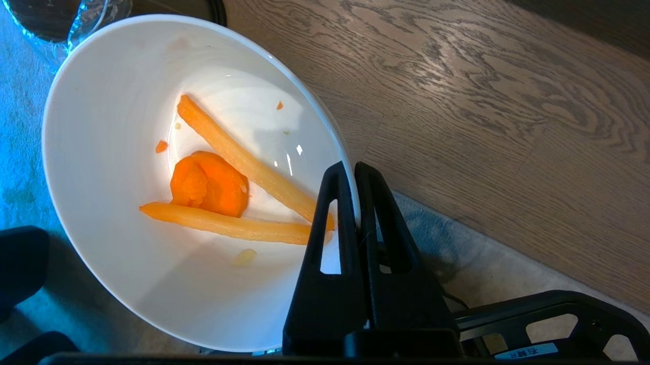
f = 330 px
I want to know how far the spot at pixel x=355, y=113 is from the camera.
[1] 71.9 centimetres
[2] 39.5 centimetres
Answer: 1
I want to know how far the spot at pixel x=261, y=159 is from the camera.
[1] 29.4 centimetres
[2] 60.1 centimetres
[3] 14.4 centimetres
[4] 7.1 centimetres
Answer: 3
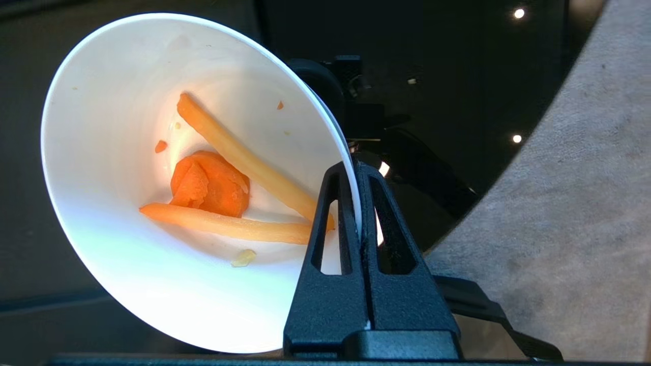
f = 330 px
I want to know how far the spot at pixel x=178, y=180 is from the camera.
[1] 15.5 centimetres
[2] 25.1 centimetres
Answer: 1
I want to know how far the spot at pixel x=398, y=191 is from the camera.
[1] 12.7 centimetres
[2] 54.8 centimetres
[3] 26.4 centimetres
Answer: 3
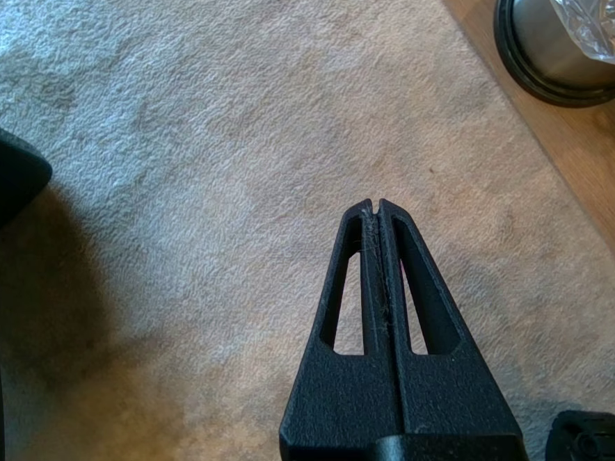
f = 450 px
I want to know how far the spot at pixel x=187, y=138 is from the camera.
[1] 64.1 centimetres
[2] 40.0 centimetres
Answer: 1
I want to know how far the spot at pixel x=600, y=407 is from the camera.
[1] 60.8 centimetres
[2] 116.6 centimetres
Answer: 1
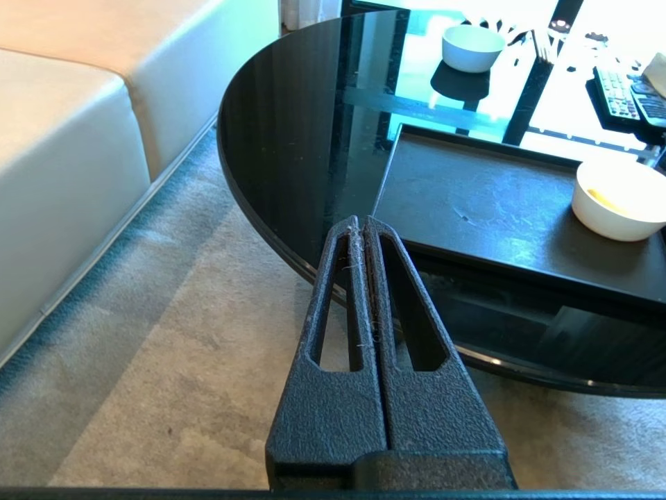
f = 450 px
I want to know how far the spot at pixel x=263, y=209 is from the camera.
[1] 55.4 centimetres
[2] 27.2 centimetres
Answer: 1
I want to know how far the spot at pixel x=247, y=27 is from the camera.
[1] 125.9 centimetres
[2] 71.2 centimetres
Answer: 1
